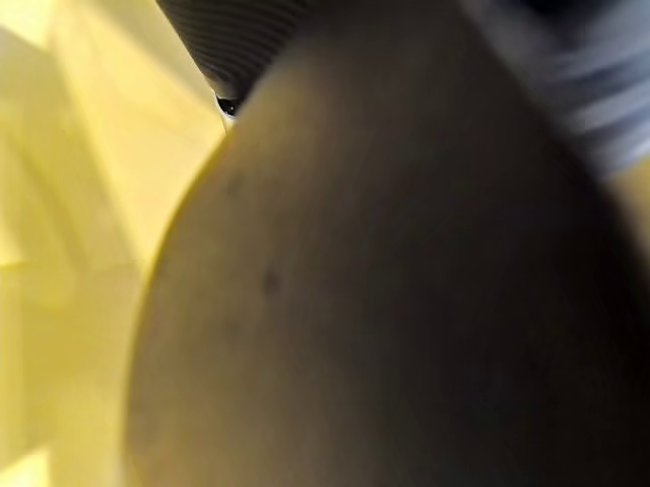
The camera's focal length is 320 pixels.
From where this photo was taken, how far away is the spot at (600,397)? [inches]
About 2.1 in from the camera.
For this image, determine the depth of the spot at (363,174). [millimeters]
It's roughly 72 mm from the lens.
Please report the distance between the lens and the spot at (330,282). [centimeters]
Around 7.7 cm.
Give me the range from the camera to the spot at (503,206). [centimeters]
About 6.0 cm.
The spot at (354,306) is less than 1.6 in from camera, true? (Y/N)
N.
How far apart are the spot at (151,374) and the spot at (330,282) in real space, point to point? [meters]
Roughly 0.067 m.
